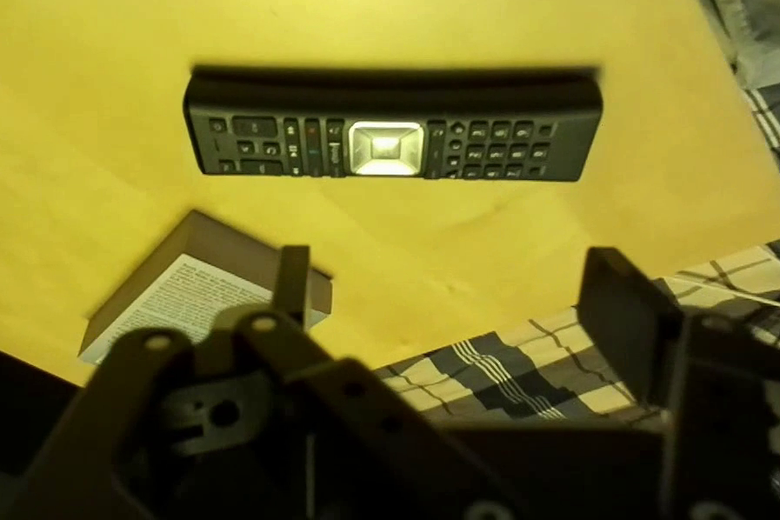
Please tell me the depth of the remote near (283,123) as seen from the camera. Somewhere near 28.5 centimeters.
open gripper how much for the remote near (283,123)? Close to 4.8 centimeters.
